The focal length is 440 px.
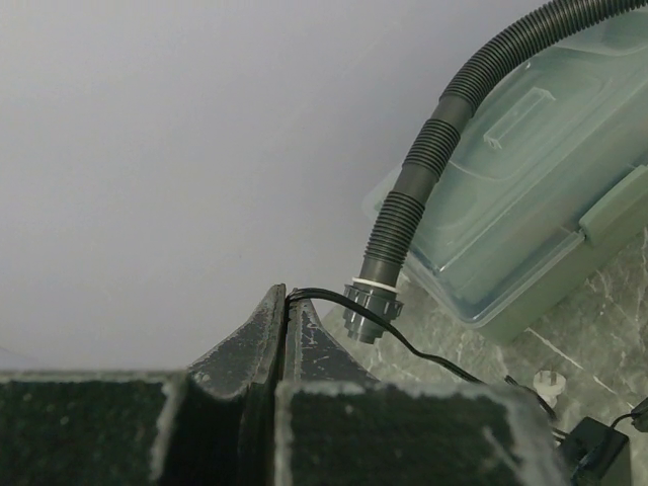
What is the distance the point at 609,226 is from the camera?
49.8cm

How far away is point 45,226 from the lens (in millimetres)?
560

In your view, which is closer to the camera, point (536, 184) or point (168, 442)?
point (168, 442)

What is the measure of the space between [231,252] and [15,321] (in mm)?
320

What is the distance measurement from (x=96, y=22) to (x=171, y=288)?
1.230ft

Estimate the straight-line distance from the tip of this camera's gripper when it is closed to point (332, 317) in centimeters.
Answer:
67.7

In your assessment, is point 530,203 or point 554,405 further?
point 554,405

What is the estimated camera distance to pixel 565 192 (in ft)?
1.562

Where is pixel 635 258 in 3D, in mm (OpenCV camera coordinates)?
(392, 20, 559)

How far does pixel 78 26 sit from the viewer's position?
48.0 centimetres

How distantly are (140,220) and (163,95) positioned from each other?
6.91 inches

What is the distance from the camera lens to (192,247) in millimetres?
661

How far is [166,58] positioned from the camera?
53.1cm

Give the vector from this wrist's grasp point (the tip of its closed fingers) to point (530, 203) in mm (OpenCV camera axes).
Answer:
(229, -61, 320)

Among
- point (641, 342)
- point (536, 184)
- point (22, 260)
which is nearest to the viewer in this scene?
point (536, 184)

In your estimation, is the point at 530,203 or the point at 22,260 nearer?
the point at 530,203

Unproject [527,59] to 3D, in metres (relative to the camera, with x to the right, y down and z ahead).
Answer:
(0.241, -0.219, 0.527)

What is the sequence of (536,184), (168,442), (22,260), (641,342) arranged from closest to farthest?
(168,442) < (536,184) < (641,342) < (22,260)

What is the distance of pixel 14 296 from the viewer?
584 millimetres

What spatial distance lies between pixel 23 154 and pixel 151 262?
0.710ft

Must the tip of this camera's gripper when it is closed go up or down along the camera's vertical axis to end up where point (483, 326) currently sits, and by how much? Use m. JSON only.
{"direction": "down", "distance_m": 0.082}

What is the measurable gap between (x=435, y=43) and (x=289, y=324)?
677 millimetres

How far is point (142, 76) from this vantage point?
20.84 inches

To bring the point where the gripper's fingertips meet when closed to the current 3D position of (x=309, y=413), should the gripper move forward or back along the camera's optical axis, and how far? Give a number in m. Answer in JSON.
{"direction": "back", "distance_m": 0.117}

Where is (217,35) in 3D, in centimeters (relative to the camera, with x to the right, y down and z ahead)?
(-13.5, -26.0, 54.3)

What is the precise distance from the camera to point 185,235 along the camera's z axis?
647 millimetres

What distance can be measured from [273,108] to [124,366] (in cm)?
47.8
